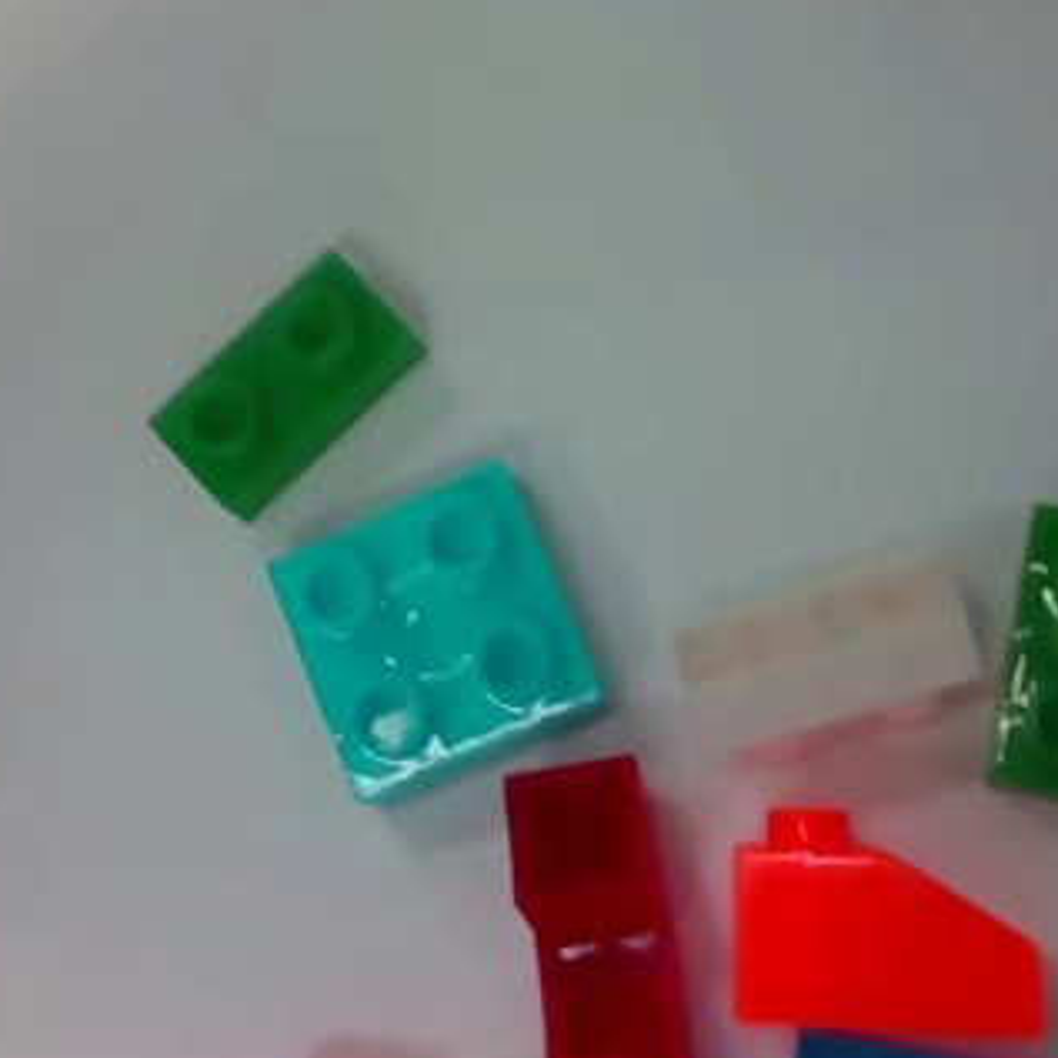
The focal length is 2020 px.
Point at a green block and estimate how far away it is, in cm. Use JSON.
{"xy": [292, 385], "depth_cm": 24.4}
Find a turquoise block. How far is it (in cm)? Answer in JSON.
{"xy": [438, 629], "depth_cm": 23.3}
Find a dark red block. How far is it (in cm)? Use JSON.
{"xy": [605, 986], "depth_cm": 22.2}
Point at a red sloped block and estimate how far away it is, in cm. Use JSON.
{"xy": [879, 929], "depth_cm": 21.5}
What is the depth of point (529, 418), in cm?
24.6
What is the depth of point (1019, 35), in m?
0.245
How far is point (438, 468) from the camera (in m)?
0.247
